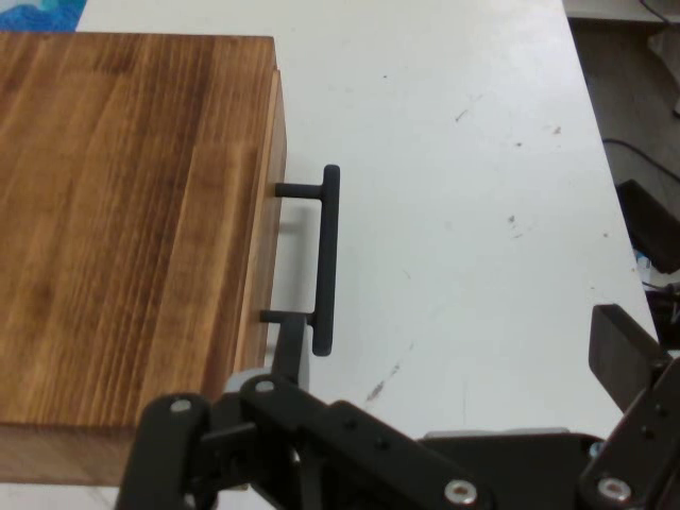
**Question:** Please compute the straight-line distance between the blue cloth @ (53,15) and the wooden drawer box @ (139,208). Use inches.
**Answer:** 17.6

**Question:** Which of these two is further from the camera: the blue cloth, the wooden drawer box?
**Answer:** blue cloth

